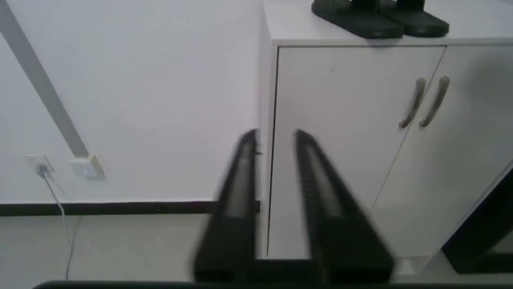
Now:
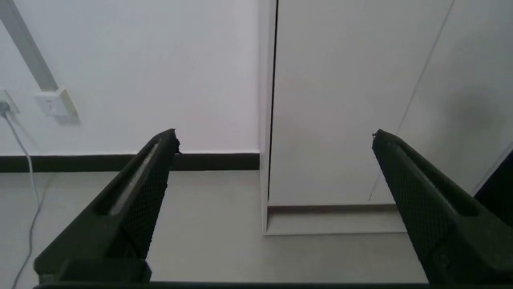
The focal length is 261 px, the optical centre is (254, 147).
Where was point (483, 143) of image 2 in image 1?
[433, 221]
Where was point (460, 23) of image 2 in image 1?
[408, 158]
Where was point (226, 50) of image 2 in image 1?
[231, 130]
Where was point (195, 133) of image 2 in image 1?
[203, 186]
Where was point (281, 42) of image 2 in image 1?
[277, 172]
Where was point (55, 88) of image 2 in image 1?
[86, 155]
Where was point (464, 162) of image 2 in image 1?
[419, 232]
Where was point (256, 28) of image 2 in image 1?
[256, 115]
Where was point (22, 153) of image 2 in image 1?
[54, 201]
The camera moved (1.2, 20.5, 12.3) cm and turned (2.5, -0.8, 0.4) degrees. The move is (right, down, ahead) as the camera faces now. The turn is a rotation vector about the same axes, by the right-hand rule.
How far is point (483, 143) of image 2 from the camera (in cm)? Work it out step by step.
Same point in image 1: (433, 221)
Lens distortion: small
With the camera's turn undone = (433, 221) rotated by (-2.5, 0.8, -0.4) degrees = (441, 233)
Parallax in y = 233 - 143 = 90 px
Pixels from centre = 233 - 147 = 86 px
Depth = (focal length * move down - pixels from centre * move ahead) / parallax = (261 * 20.5 - 86 * 12.3) / 90 = (5350.5 - 1057.8) / 90 = 4292.7 / 90 = 47.7 cm
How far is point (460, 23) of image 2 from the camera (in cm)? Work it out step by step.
Same point in image 1: (408, 158)
Lens distortion: small
With the camera's turn undone = (408, 158) rotated by (-2.5, 0.8, -0.4) degrees = (413, 168)
Parallax in y = 168 - 23 = 145 px
Pixels from centre = 168 - 147 = 21 px
Depth = (focal length * move down - pixels from centre * move ahead) / parallax = (261 * 20.5 - 21 * 12.3) / 145 = (5350.5 - 258.3) / 145 = 5092.2 / 145 = 35.1 cm
